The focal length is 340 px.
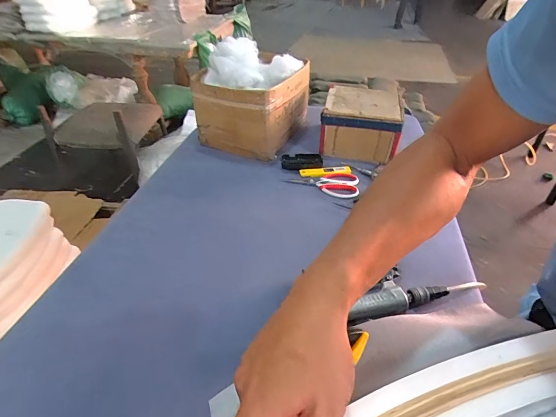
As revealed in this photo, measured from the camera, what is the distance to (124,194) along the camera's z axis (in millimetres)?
2221

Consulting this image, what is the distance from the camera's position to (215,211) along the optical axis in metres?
0.781

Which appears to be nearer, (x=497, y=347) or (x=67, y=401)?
(x=497, y=347)

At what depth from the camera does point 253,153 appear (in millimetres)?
968

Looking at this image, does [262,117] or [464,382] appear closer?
[464,382]

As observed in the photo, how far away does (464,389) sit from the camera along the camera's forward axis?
27.9 cm

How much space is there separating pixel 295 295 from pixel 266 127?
2.319 ft

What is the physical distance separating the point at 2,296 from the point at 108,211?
0.964 m

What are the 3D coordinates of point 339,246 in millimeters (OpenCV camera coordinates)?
(49, 31, 269)

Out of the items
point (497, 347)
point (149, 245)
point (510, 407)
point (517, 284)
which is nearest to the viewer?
point (510, 407)

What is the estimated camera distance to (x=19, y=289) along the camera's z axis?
1059mm

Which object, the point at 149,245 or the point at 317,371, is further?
the point at 149,245

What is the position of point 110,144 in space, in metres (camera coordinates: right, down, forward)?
(-0.902, -0.347, 1.814)

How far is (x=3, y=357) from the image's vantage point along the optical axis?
49.6cm

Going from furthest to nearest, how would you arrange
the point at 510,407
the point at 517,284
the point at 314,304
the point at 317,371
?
1. the point at 517,284
2. the point at 510,407
3. the point at 314,304
4. the point at 317,371

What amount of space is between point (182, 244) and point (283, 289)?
0.247m

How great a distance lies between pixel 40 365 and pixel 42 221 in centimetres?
87.3

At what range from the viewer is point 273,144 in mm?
974

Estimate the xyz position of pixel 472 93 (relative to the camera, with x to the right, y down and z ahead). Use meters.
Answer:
(0.185, -0.109, 0.320)

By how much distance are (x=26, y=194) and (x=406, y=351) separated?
86.14 inches

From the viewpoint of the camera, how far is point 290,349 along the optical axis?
22.2 centimetres

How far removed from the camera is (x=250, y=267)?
654 mm

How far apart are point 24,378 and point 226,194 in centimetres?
50.5
